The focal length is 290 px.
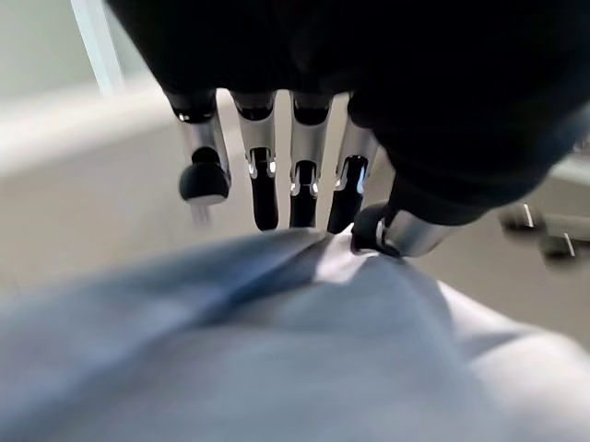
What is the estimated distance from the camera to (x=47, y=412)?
9.9cm

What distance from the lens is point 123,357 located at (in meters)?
0.112

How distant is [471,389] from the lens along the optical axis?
94mm

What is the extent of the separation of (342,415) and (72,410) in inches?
3.69

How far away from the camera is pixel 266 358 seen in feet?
0.334

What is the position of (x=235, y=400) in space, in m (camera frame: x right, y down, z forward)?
(-0.022, 0.053, 0.095)

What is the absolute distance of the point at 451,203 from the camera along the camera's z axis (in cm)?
7.7

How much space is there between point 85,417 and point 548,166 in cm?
16.0

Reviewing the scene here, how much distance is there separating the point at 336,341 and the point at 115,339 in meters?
0.087

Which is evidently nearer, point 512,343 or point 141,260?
point 512,343

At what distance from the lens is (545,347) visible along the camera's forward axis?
0.135 m

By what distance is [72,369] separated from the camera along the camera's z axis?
109 mm

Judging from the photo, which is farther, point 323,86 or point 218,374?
point 218,374

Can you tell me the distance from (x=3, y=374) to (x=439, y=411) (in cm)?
14.9

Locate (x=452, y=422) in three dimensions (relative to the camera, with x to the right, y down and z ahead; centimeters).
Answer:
(4.6, 5.6, 8.8)

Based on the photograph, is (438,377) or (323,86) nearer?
(323,86)

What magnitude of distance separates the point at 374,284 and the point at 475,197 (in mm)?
57

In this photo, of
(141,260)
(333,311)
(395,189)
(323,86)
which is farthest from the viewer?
(141,260)

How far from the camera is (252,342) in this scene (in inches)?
4.09

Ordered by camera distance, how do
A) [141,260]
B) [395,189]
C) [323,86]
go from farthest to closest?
[141,260] > [395,189] > [323,86]

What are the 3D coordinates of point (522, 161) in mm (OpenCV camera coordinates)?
(49, -17, 65)

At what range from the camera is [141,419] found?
100mm

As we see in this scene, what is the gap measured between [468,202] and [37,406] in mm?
153
